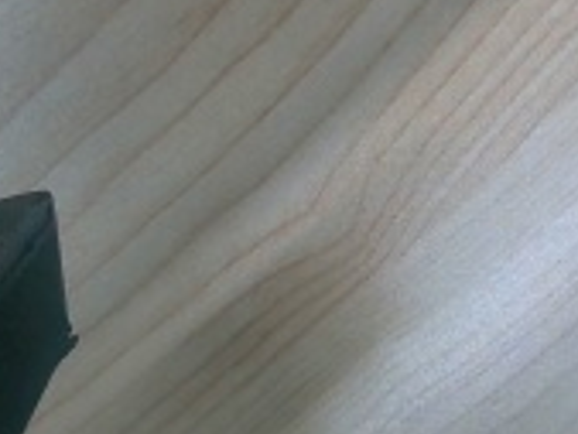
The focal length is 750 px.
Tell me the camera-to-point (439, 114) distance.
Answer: ~15.1 centimetres
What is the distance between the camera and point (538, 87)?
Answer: ~15.4 centimetres
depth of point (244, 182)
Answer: ~14.4 centimetres
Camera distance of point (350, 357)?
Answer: ~14.4 centimetres
